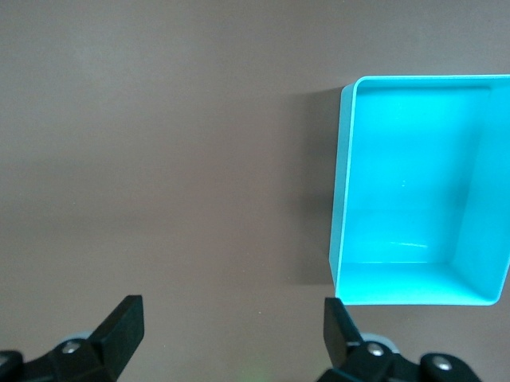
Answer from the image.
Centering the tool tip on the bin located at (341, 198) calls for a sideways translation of 13 cm right.
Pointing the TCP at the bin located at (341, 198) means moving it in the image up.
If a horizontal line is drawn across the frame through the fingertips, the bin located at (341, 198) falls above it.
